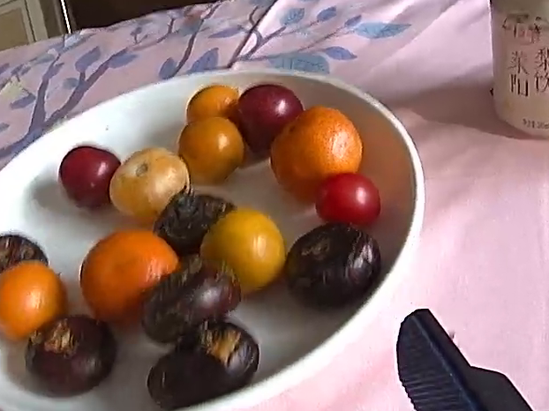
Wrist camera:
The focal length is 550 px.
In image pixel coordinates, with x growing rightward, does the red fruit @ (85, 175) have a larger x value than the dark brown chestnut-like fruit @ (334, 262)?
No.
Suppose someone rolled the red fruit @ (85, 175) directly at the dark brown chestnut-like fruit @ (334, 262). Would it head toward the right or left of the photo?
Right.
